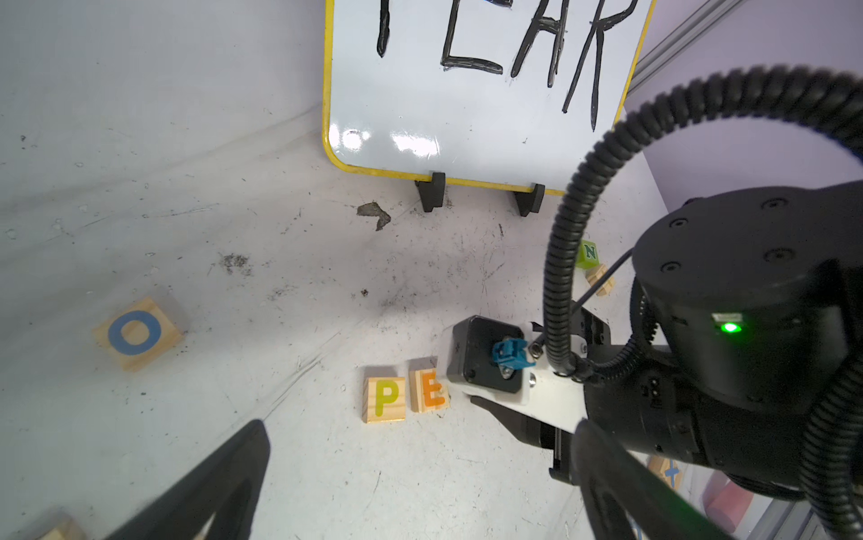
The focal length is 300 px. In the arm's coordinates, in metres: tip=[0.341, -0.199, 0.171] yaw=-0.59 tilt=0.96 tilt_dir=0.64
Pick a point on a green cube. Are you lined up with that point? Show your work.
Green cube: at (589, 254)
Where the gripper would land if lowered vertically: (333, 421)
Gap right in the image ~ 0.294 m
Gap up in the image ~ 0.177 m
Image right, in the arm's axes = (cos(yaw), sin(yaw)) = (cos(-0.59), sin(-0.59)) = (0.831, -0.556)
Image up, in the arm's axes = (-sin(yaw), cos(yaw)) = (0.556, 0.831)
Move = gap right * image right + gap up * image up = 0.294 * (0.831, -0.556) + 0.177 * (0.556, 0.831) = (0.343, -0.016) m
Goal = tip + move = (0.341, -0.199) + (0.343, -0.016) = (0.684, -0.215) m
Length of the move = sqrt(0.343**2 + (-0.016)**2) = 0.343 m
Lined up (within 0.02 m)? 0.343 >= 0.02, so no
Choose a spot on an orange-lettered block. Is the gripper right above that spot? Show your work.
Orange-lettered block: at (429, 394)
Where the gripper would land if lowered vertically: (333, 421)
Gap right in the image ~ 0.071 m
Gap up in the image ~ 0.018 m
Image right, in the arm's axes = (cos(yaw), sin(yaw)) = (cos(-0.59), sin(-0.59)) = (0.831, -0.556)
Image up, in the arm's axes = (-sin(yaw), cos(yaw)) = (0.556, 0.831)
Move = gap right * image right + gap up * image up = 0.071 * (0.831, -0.556) + 0.018 * (0.556, 0.831) = (0.069, -0.025) m
Goal = tip + move = (0.341, -0.199) + (0.069, -0.025) = (0.410, -0.224) m
Length of the move = sqrt(0.069**2 + (-0.025)**2) = 0.073 m
Lined up (within 0.02 m)? 0.073 >= 0.02, so no
